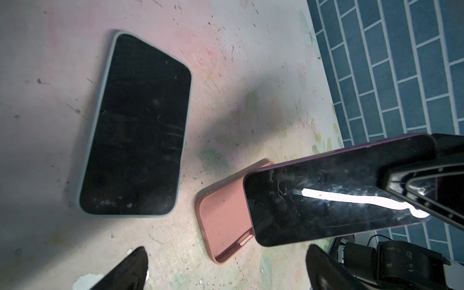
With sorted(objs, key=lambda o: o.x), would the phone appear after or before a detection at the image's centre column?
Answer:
after
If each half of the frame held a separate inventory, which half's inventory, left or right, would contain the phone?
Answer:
right
